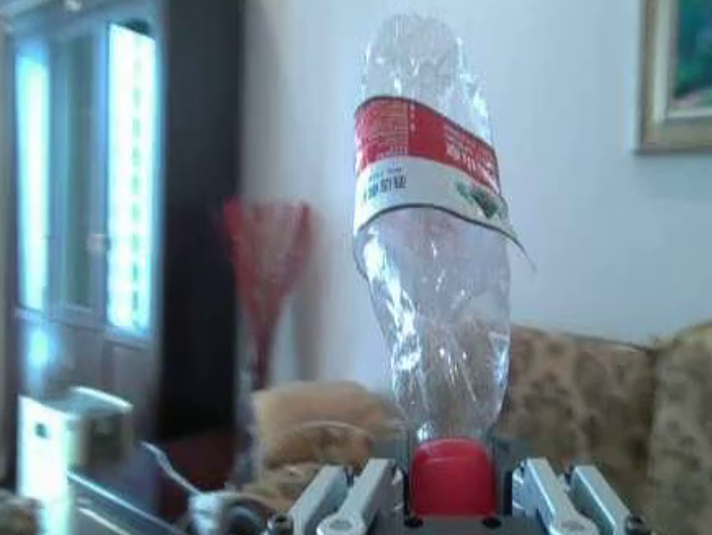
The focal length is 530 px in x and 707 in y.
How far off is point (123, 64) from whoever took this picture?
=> about 258 centimeters
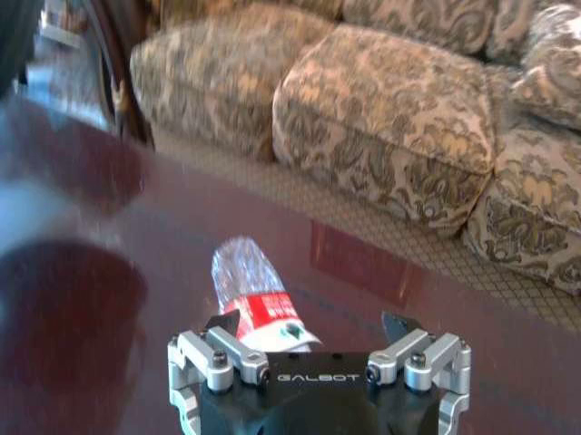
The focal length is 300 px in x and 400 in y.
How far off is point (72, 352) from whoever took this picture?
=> about 31 centimeters
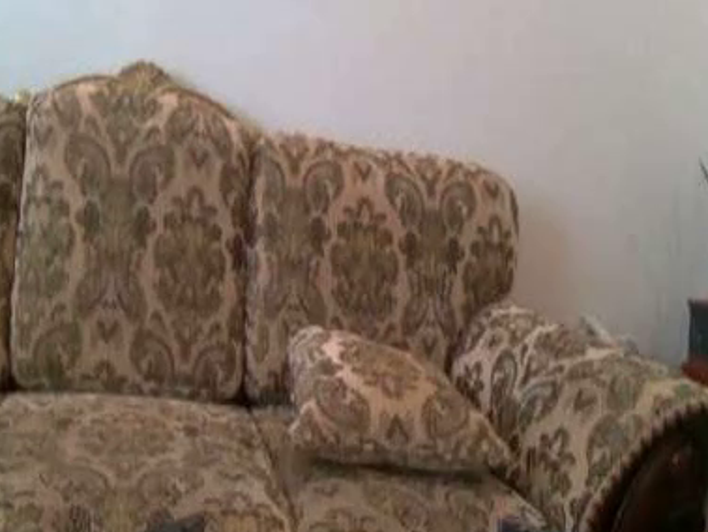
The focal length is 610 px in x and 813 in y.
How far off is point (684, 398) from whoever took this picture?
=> about 111 centimeters
